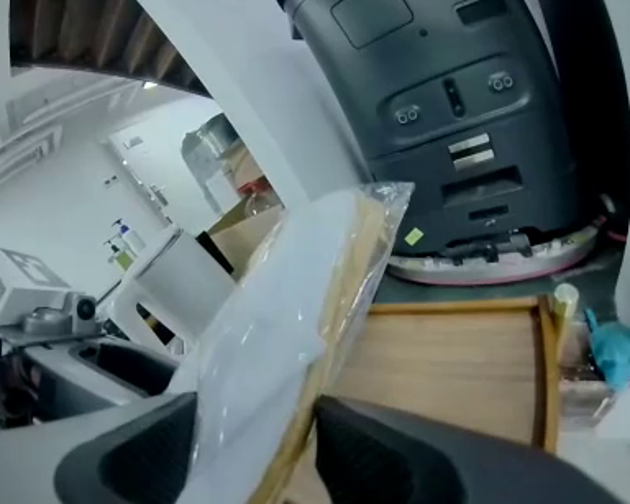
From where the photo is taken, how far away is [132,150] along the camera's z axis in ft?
8.78

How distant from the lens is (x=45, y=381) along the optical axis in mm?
75

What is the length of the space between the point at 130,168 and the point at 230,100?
3.04 meters

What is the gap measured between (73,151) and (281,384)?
3.73m

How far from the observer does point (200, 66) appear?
0.55 meters

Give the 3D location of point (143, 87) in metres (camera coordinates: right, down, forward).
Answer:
(-2.263, -2.429, 2.684)

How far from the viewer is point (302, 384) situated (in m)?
0.09

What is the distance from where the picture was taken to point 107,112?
241.9 cm

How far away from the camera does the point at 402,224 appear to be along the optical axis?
0.77 m

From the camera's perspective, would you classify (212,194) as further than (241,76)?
Yes

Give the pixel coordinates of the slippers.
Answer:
(274, 353)

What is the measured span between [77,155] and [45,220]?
36.86 inches

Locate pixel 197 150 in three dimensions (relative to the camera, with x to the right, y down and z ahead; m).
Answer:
(-0.886, -0.827, 1.758)

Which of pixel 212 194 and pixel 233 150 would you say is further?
pixel 212 194

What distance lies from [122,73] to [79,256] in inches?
78.40

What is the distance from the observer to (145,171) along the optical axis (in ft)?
9.11

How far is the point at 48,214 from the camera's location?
5.879 feet

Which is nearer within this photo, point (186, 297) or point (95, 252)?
point (186, 297)
